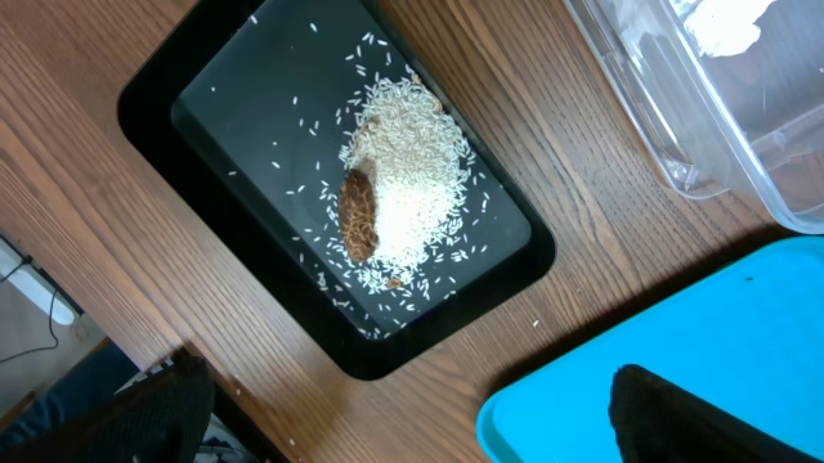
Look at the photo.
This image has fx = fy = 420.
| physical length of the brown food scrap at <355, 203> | 6.6 cm |
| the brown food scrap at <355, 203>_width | 2.5 cm |
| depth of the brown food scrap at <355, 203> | 29.2 cm |
